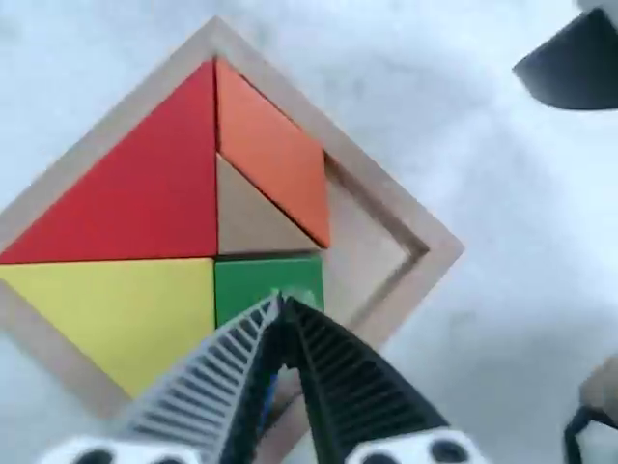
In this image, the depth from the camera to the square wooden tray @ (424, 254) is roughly 15.0 centimeters.
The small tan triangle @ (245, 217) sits 14.4 centimeters from the camera.
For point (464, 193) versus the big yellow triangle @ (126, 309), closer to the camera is the big yellow triangle @ (126, 309).
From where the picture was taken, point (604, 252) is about 16.3 centimeters away.
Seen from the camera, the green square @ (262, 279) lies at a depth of 14.2 centimeters.
